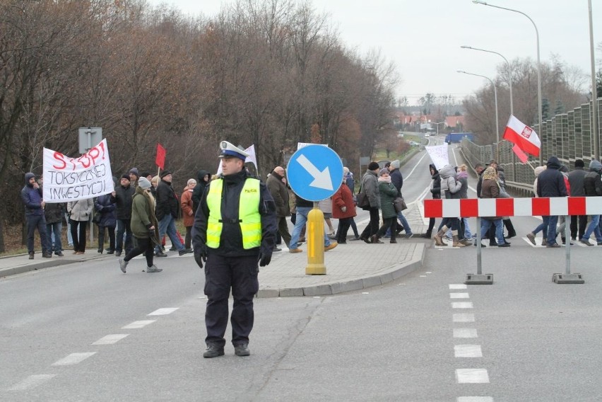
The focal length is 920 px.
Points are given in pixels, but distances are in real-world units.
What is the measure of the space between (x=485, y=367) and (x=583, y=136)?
34807 millimetres

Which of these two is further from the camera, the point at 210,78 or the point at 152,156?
the point at 210,78

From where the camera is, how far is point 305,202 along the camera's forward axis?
59.3 ft

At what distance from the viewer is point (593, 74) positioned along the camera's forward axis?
112 ft

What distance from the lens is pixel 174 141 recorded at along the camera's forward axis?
144 ft

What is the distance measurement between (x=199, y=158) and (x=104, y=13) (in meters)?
10.0

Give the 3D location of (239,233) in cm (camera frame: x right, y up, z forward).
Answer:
(-52, -28, 778)

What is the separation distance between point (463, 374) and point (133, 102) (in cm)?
3161

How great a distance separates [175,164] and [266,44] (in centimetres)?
2159

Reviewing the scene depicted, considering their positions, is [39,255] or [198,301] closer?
[198,301]

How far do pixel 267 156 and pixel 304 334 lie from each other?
56.8 metres

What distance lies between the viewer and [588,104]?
3894 centimetres

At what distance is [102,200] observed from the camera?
21.0 meters

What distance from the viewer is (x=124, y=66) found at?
35.6 meters

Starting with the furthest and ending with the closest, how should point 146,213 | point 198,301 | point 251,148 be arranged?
point 251,148
point 146,213
point 198,301

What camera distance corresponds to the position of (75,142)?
3525 centimetres

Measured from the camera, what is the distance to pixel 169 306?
11531 mm

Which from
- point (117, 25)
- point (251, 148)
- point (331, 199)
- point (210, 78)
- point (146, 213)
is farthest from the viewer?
point (210, 78)

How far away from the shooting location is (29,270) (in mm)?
17797

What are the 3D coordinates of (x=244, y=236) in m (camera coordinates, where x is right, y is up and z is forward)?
(-0.47, -0.30, 7.77)

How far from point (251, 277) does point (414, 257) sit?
27.8 feet

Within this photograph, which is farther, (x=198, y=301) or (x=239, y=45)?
(x=239, y=45)

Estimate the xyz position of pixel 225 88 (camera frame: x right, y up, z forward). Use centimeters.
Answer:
(-448, 665, 5419)
